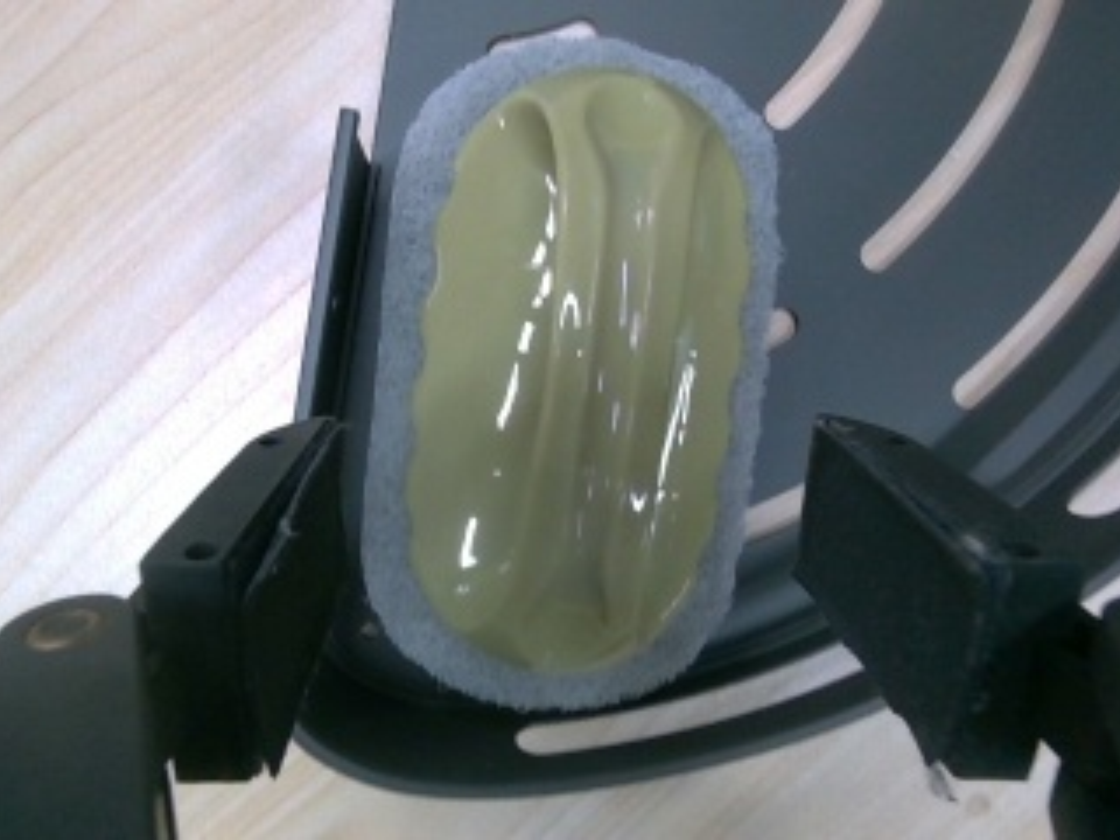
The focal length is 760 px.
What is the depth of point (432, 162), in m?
0.143
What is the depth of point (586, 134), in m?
0.135
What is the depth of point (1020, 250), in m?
0.178
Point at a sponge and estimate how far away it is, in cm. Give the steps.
Pixel: (547, 614)
Opposite edges: (380, 357), (760, 392)
Size in pixels = sqrt((760 - 380)^2 + (392 - 357)^2) = 382 px
Real size ≈ 7.5 cm
Depth = focal length * real size / size in pixels = 760 * 7.5 / 382 = 14.9 cm
